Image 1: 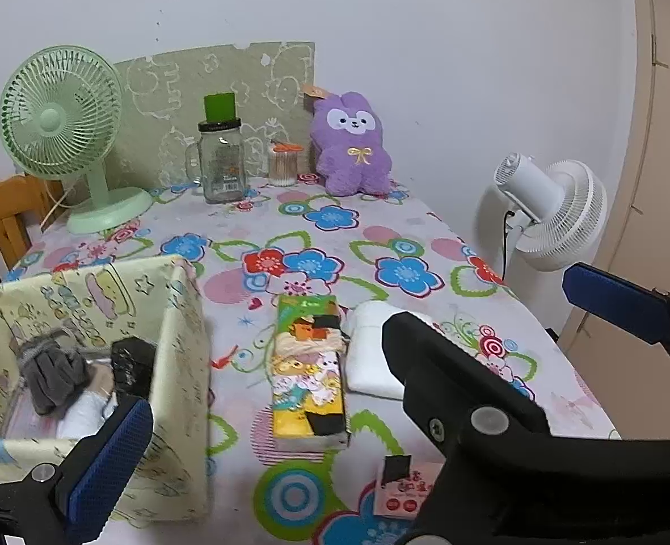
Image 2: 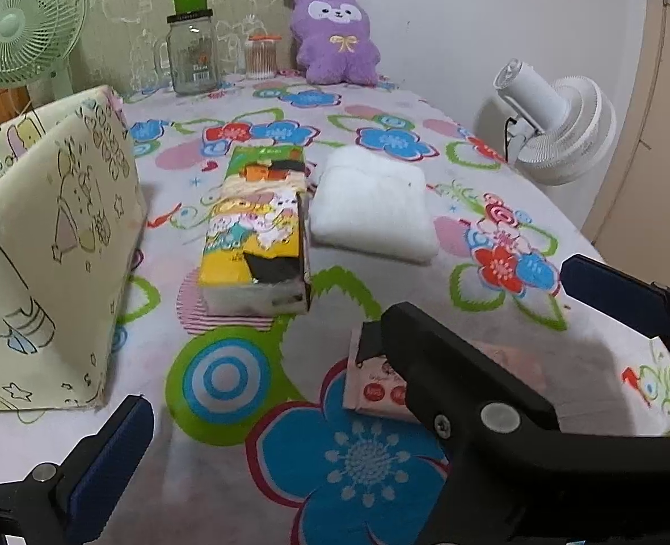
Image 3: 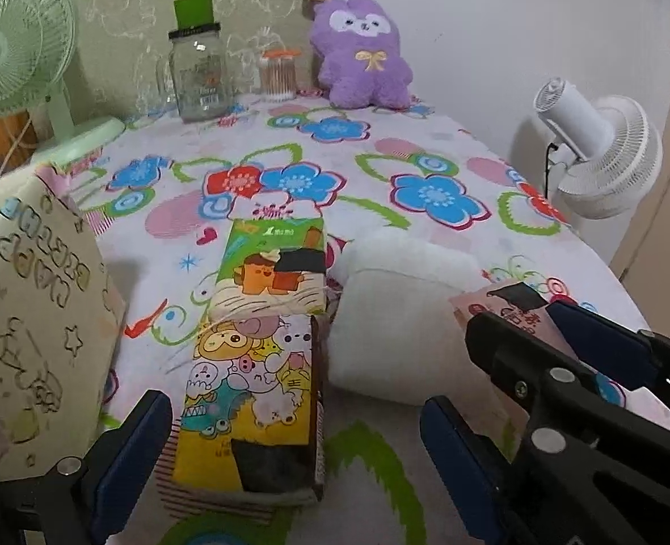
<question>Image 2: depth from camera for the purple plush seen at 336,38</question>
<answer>Roughly 46.8cm</answer>
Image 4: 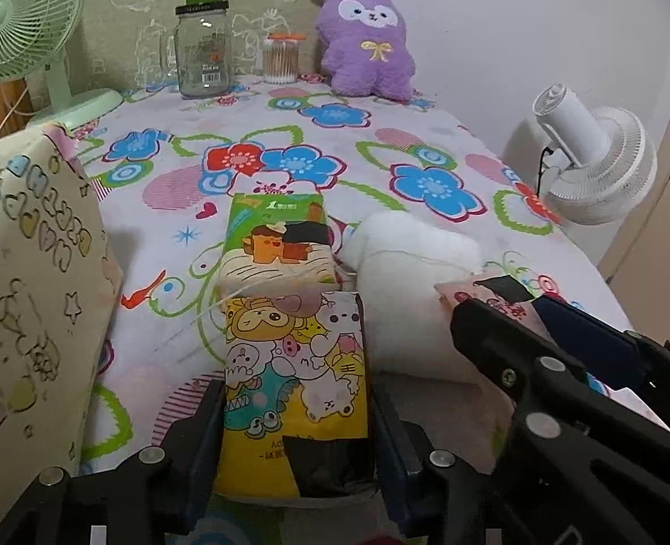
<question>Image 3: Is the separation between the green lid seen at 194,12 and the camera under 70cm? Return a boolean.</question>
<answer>True</answer>
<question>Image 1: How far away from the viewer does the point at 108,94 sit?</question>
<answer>Roughly 37.1cm</answer>
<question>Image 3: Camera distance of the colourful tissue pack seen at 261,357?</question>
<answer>Roughly 12.6cm</answer>
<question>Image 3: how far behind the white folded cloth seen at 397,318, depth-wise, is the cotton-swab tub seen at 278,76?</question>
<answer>Roughly 32.1cm</answer>
